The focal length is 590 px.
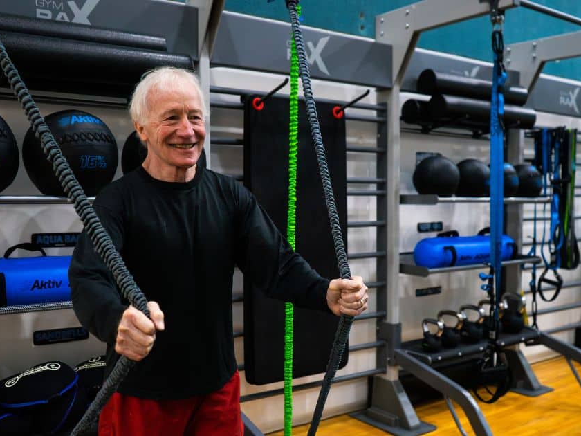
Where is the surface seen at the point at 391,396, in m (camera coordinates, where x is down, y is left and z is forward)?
(1.06, -0.60, 3.51)

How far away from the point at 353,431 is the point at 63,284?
1.89m

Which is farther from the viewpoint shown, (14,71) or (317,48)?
(317,48)

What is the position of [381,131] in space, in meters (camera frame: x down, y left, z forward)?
(-0.52, -0.55, 3.56)

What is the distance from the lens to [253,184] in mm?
2944

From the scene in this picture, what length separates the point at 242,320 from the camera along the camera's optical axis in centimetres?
324

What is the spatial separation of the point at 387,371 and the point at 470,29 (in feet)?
8.37

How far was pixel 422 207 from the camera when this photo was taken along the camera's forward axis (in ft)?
12.9

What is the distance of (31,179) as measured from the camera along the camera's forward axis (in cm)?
235

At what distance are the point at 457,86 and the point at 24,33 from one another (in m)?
2.45

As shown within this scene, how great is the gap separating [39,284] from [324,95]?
1930mm

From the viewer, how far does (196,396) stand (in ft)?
5.23

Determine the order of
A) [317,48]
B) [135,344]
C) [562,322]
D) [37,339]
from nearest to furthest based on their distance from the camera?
1. [135,344]
2. [37,339]
3. [317,48]
4. [562,322]

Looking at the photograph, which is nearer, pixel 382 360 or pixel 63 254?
pixel 63 254

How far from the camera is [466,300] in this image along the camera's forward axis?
4224 millimetres

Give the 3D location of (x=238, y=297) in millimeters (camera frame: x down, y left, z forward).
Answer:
(418, 271, 3133)

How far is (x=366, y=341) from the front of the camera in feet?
12.1

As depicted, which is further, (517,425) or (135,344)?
(517,425)

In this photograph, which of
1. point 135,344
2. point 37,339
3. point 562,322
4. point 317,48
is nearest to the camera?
point 135,344

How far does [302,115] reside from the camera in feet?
10.2

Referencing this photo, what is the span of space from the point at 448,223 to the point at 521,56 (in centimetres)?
132

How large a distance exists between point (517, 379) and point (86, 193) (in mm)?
3203

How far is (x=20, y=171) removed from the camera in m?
2.60
